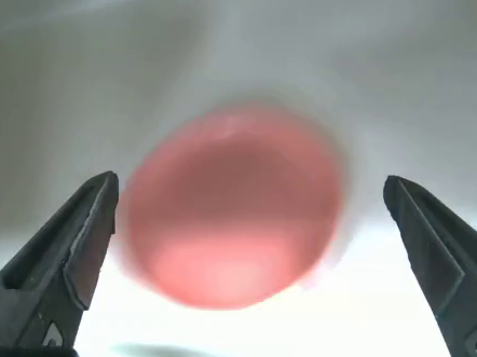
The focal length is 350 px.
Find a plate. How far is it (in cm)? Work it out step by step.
Pixel: (234, 205)
Endpoints: (153, 288), (313, 128)
Size in the image = sqrt((313 - 153)**2 + (288 - 128)**2) = 226 px
Physical size ~ 19.3 cm
Distance = focal length * physical size / size in the image = 350 * 19.3 / 226 = 29.9 cm
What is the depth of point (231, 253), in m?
0.27
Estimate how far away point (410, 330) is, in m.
0.20
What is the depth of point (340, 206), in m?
0.26
